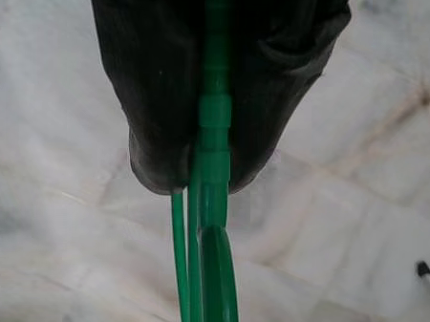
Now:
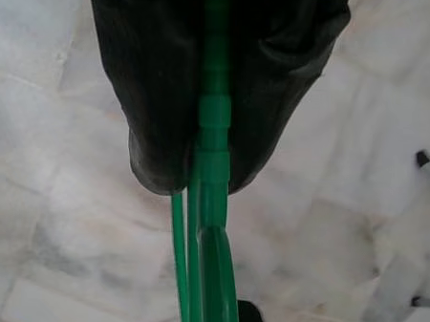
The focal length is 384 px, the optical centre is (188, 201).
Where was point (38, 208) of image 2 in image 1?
[68, 302]
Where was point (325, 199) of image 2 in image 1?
[330, 301]
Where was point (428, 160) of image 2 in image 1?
[428, 271]
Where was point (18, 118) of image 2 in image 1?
[60, 227]
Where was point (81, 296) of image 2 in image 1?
out of view
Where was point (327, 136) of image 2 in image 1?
[335, 247]
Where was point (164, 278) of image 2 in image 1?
out of view
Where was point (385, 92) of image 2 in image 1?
[391, 211]
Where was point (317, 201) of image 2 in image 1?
[322, 302]
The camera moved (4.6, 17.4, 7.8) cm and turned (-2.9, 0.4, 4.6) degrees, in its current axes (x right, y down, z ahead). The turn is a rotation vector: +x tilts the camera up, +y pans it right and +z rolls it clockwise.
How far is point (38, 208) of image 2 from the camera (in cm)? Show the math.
In image 1: (68, 302)
Lens distortion: small
Without the rotation = (68, 302) rotated by (2.9, -0.4, -4.6) degrees = (74, 291)
Shift in y = 291 − 208 = 83 px
Pixels from centre = 291 − 201 = 90 px
Depth = (focal length × move down − pixels from centre × move ahead) / shift = (384 × 17.4 − 90 × 7.8) / 83 = (6681.6 − 702) / 83 = 5979.6 / 83 = 72.0 cm
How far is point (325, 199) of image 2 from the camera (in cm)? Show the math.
In image 1: (330, 301)
Lens distortion: small
Without the rotation = (330, 301) rotated by (2.9, -0.4, -4.6) degrees = (332, 269)
Shift in y = 269 − 199 = 70 px
Pixels from centre = 269 − 201 = 68 px
Depth = (focal length × move down − pixels from centre × move ahead) / shift = (384 × 17.4 − 68 × 7.8) / 70 = (6681.6 − 530.4) / 70 = 6151.2 / 70 = 87.9 cm
